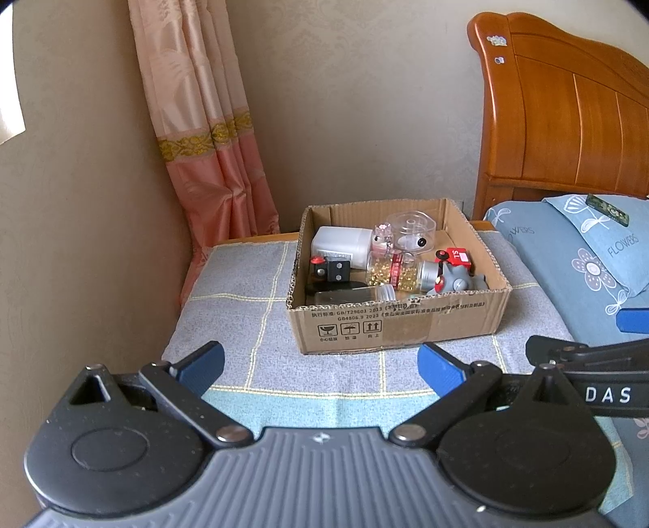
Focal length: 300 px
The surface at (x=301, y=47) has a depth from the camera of 29 inches.
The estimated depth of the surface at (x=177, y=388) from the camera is 3 inches.
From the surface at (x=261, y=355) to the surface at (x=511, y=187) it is 34 inches.
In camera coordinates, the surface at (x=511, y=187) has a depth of 30 inches.
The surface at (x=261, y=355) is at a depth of 14 inches.
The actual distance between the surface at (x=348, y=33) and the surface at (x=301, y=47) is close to 6 inches.
